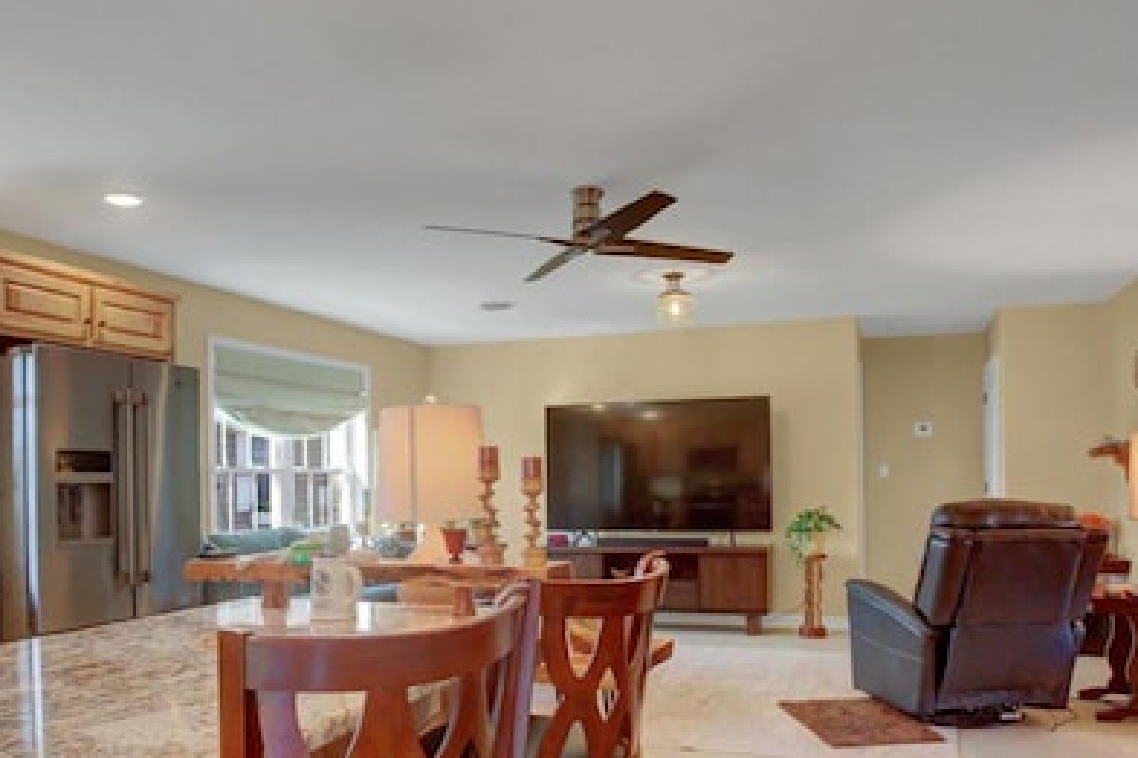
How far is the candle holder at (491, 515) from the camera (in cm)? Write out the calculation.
Opposite edges: (485, 479), (493, 552)
Physical size ≈ 17.9 cm
Size in the image = √((493 − 485)² + (552 − 479)²) = 73 px
Focal length ≈ 940 px
Distance = focal length × physical size ÷ size in the image = 940 × 17.9 ÷ 73 = 230.5 cm
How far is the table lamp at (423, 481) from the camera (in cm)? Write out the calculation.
Opposite edges: (431, 400), (426, 561)
Physical size ≈ 39.2 cm
Size in the image = √((431 − 426)² + (561 − 400)²) = 161 px
Distance = focal length × physical size ÷ size in the image = 940 × 39.2 ÷ 161 = 228.9 cm
